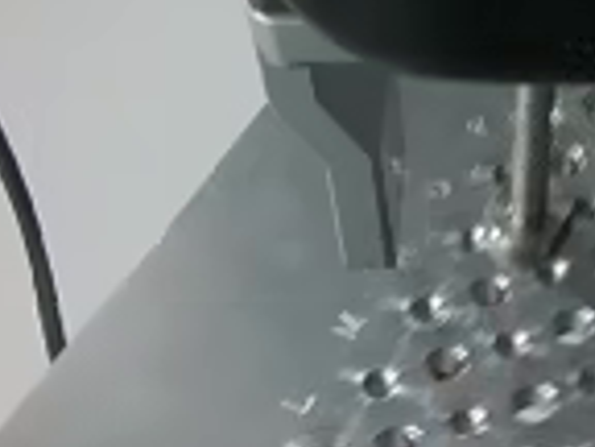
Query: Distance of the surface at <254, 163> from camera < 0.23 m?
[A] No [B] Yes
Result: A
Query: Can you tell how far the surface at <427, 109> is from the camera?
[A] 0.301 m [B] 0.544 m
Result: A
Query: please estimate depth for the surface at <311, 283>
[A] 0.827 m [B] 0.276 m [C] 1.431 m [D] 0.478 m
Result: B
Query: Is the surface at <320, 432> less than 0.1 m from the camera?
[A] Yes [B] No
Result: B
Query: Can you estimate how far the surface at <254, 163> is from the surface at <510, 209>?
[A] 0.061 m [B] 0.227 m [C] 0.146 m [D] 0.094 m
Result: A
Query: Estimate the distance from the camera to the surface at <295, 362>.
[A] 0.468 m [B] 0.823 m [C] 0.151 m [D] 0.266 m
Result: D
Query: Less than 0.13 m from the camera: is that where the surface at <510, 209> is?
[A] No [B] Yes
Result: A
